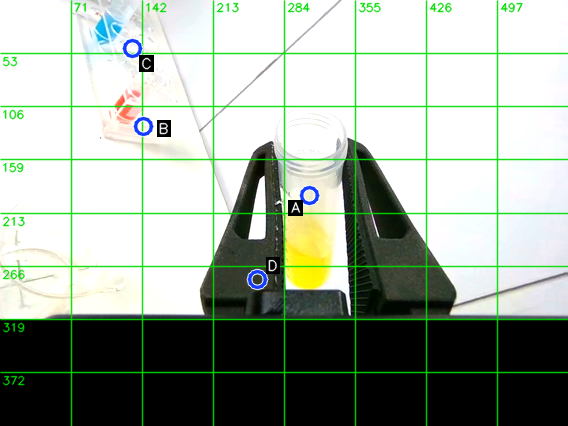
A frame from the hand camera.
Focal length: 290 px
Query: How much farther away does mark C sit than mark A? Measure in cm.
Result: 29.8
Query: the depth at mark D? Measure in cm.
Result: 7.2
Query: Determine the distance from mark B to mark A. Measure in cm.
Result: 35.1
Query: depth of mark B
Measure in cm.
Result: 39.6
